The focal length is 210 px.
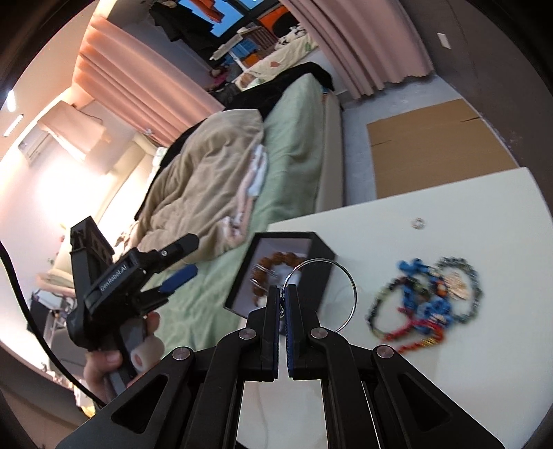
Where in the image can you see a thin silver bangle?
(349, 287)

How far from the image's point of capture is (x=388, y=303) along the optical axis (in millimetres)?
193

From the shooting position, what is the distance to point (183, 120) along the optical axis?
1710mm

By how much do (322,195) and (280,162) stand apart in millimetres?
177

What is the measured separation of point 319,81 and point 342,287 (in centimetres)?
122.2

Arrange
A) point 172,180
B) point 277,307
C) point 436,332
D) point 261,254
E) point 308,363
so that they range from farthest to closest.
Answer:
point 172,180 > point 261,254 > point 436,332 > point 277,307 > point 308,363

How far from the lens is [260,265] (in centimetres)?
28.9

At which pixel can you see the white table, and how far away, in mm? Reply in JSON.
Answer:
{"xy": [449, 207], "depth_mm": 188}

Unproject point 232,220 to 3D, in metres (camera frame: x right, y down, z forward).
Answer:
(-0.101, -0.035, 0.443)

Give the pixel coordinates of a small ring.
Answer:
(418, 222)

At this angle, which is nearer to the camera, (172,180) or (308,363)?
(308,363)

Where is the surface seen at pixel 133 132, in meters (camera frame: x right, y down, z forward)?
(-1.709, -1.231, 1.832)

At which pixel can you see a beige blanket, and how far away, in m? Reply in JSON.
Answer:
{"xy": [207, 172], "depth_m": 0.584}

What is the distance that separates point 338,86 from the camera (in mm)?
1218

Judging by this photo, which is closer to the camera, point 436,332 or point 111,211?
point 436,332

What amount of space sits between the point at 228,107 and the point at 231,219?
95.2 centimetres

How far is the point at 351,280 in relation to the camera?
23.2cm

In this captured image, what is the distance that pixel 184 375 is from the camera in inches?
2.13

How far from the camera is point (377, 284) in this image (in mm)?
213

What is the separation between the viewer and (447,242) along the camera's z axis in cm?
17.6

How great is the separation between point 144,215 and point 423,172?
1249 mm
